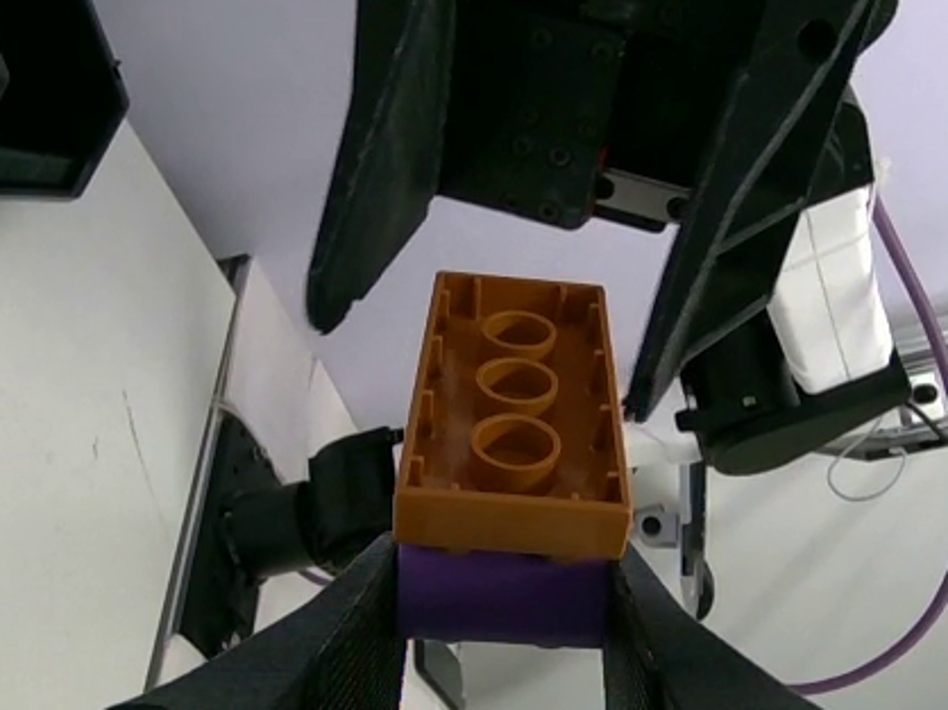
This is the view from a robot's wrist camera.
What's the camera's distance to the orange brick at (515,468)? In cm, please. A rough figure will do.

13 centimetres

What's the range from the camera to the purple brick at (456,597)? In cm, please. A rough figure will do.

13 centimetres

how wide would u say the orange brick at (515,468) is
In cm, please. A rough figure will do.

3 centimetres

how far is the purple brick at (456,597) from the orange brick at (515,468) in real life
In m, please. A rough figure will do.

0.02 metres

